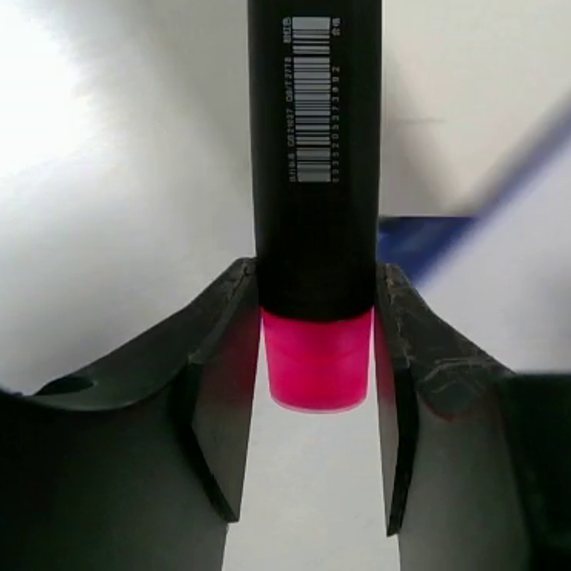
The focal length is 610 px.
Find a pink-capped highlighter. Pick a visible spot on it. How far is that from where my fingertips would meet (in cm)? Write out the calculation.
Where the fingertips would meet: at (317, 275), depth ≈ 14.9 cm
Pink-capped highlighter: at (314, 20), depth ≈ 11.2 cm
Ahead = object depth - fingertip depth = 11.2 - 14.9 = -3.7 cm
Right of the fingertips ≈ 0.1 cm
Down from the fingertips ≈ -5.1 cm
Total distance = √(ahead² + right² + down²) = √((-3.7)² + 0.1² + (-5.1)²) = 6.3 cm
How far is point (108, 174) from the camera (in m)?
0.312
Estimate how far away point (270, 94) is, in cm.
11.7
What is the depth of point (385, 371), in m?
0.101
